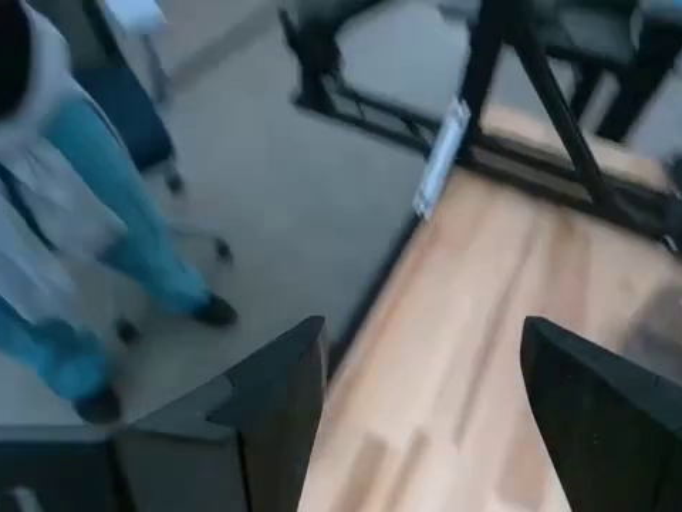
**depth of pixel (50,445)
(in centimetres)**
3.7 centimetres, roughly.

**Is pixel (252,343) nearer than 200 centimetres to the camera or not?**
Yes

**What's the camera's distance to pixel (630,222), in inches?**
Maybe 23.5 inches.

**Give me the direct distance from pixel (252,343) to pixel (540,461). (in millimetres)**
~1015 millimetres

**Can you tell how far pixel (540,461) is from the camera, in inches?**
Depth: 17.1 inches.

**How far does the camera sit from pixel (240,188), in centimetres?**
Looks like 170.1 centimetres.

